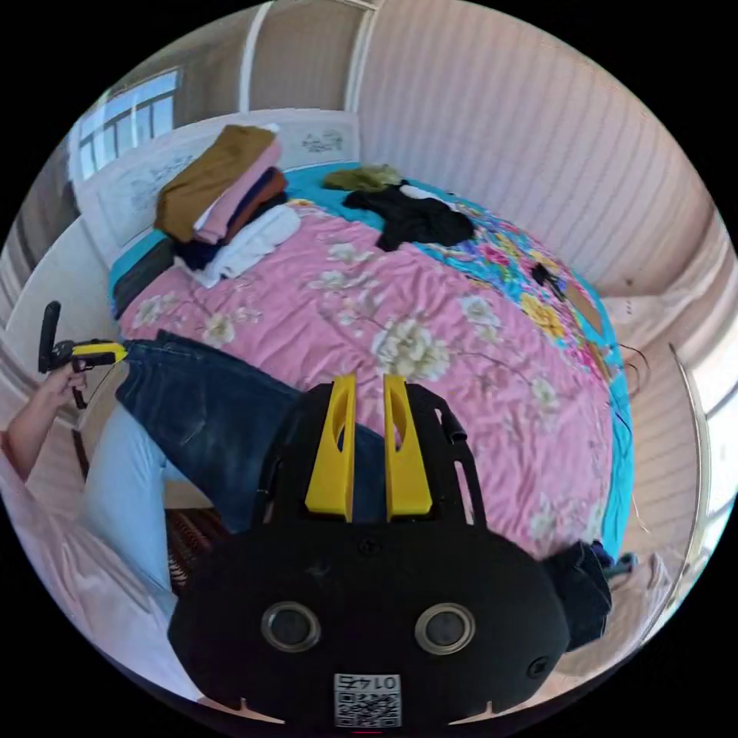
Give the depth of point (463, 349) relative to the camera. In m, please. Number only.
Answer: 0.400
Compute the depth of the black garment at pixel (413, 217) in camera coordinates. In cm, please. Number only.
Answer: 63.4
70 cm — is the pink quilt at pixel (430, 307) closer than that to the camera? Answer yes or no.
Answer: Yes
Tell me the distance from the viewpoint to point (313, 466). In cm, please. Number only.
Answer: 7.0
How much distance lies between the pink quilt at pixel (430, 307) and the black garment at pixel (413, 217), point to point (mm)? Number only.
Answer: 464
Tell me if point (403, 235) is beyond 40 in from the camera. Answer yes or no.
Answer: No
